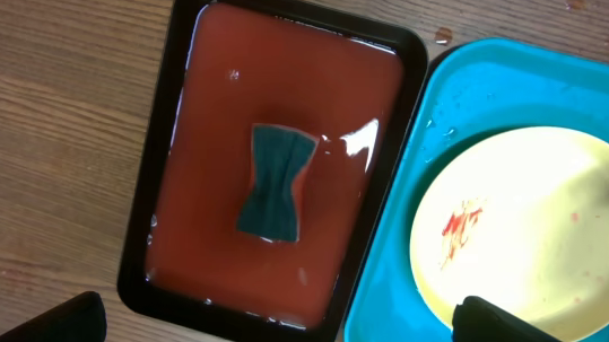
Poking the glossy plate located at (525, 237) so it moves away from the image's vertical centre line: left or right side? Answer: Left
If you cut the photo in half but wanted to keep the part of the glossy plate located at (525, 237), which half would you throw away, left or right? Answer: Left
